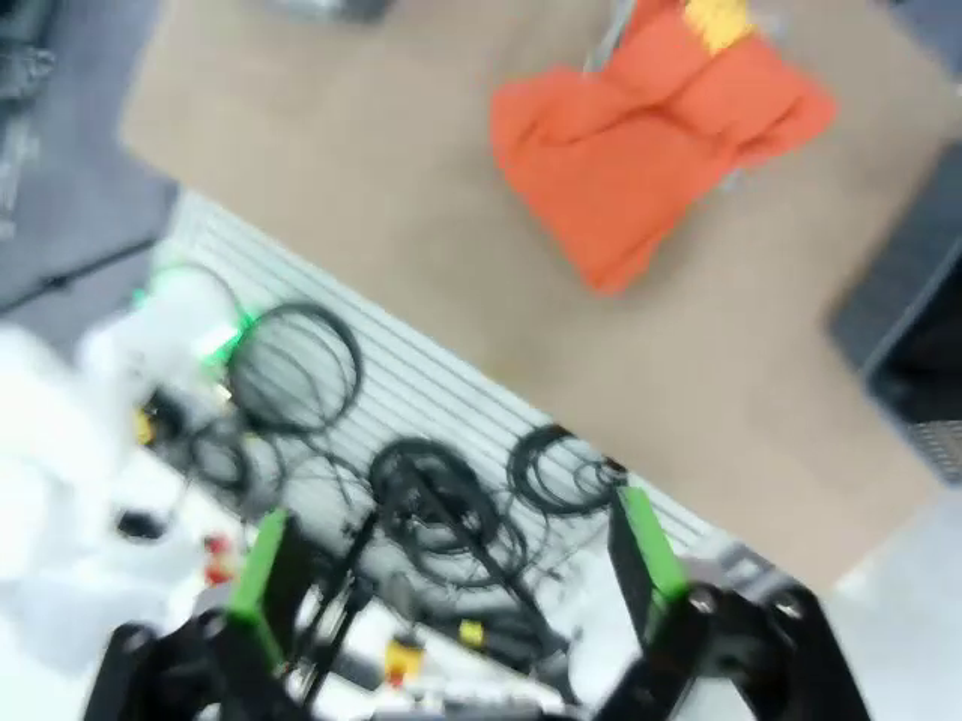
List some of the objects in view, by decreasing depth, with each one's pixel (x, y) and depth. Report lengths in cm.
- yellow object: [471, 633], 97.6 cm
- yellow object: [403, 657], 94.8 cm
- black coiled cable: [250, 469], 92.7 cm
- black coiled cable: [399, 475], 85.0 cm
- black coiled cable: [275, 380], 84.7 cm
- black coiled cable: [594, 481], 79.6 cm
- orange cloth: [609, 159], 41.7 cm
- dark gray bin: [896, 289], 39.0 cm

